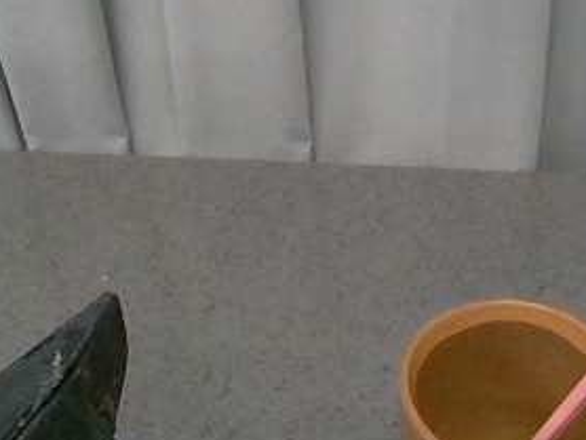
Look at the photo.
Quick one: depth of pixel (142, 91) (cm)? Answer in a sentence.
Along the camera's viewing axis, pixel (142, 91) is 64.0 centimetres out.
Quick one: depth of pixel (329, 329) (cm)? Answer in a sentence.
Along the camera's viewing axis, pixel (329, 329) is 49.8 centimetres out.
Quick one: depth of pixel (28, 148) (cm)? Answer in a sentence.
Along the camera's viewing axis, pixel (28, 148) is 67.3 centimetres out.
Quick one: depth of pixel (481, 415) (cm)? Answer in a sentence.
Along the camera's viewing axis, pixel (481, 415) is 35.0 centimetres out.
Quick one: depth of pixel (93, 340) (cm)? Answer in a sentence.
Along the camera's viewing axis, pixel (93, 340) is 9.3 centimetres out.
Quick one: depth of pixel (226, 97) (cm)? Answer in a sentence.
Along the camera's viewing axis, pixel (226, 97) is 61.1 centimetres out.
